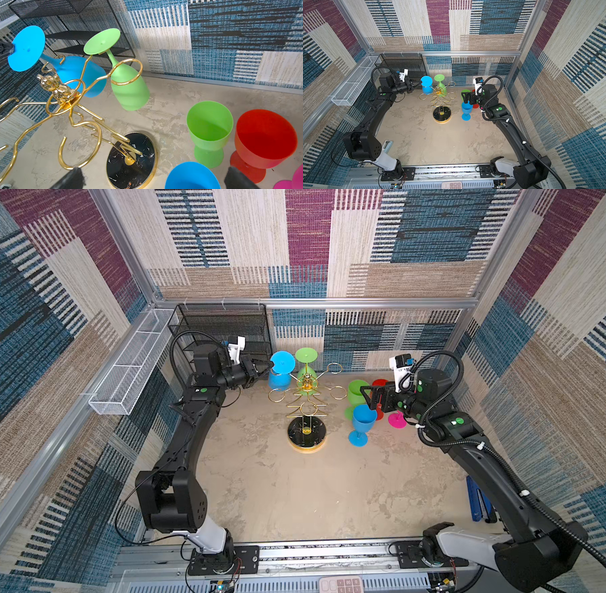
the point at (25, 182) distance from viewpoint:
514 millimeters
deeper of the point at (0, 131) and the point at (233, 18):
the point at (0, 131)
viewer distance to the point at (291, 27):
354 millimeters
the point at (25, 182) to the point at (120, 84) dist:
523 millimeters
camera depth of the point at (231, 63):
492 millimeters
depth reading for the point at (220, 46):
469 millimeters
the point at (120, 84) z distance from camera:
294 millimeters
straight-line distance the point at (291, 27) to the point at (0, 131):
1040 millimeters
